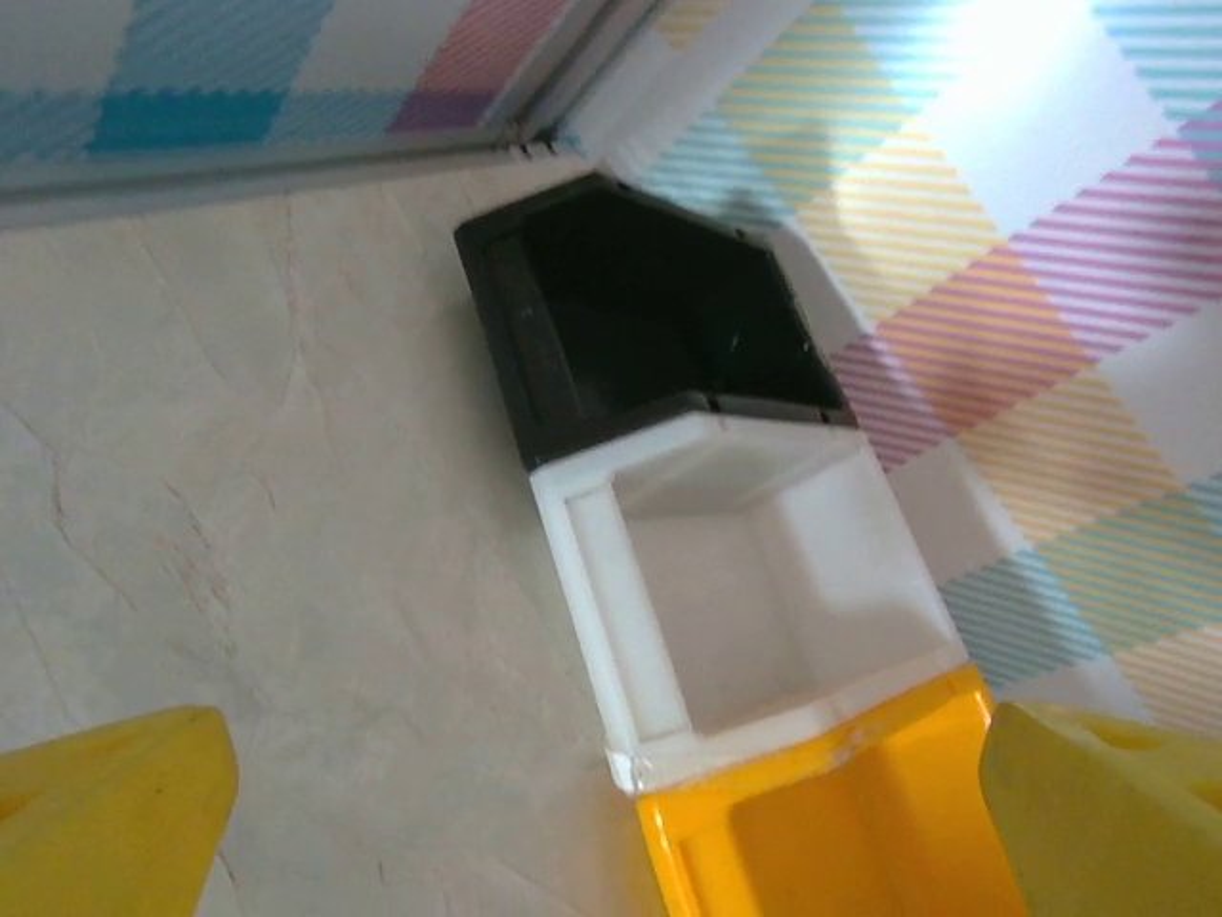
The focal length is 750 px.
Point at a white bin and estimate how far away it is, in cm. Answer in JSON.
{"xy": [753, 597], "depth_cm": 39.5}
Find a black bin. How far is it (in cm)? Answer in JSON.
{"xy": [634, 314], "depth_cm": 42.5}
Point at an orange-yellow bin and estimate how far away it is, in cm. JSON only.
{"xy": [860, 822], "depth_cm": 35.8}
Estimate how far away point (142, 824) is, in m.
0.076
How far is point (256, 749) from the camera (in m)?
0.209
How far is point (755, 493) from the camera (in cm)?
39.3
